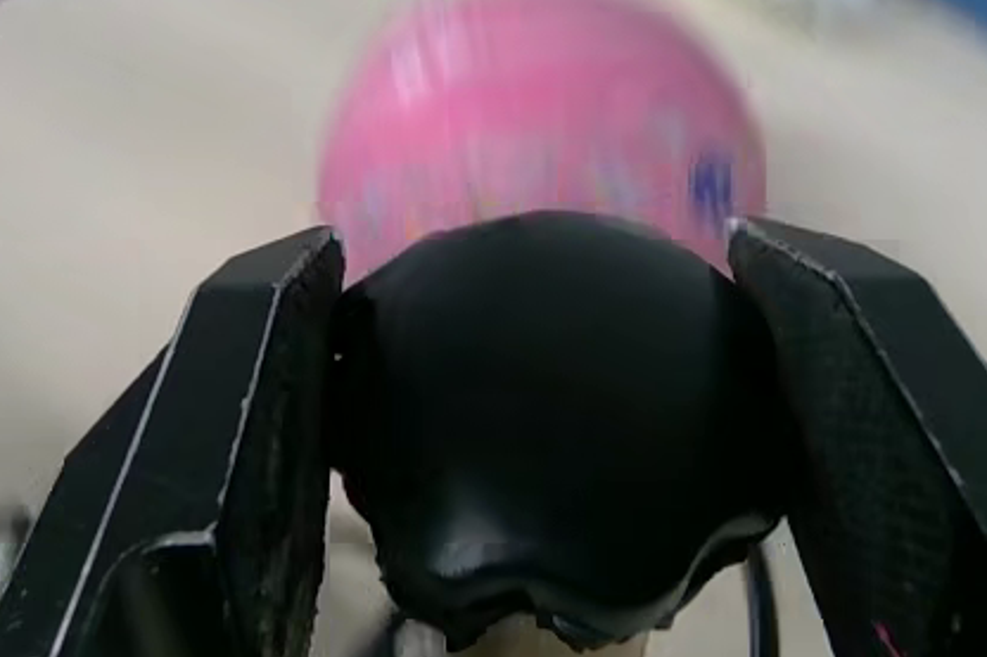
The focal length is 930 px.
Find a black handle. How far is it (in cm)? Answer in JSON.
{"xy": [551, 428], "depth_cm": 7.5}
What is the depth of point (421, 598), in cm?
7.2
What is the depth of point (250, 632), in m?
0.06
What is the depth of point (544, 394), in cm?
7.6
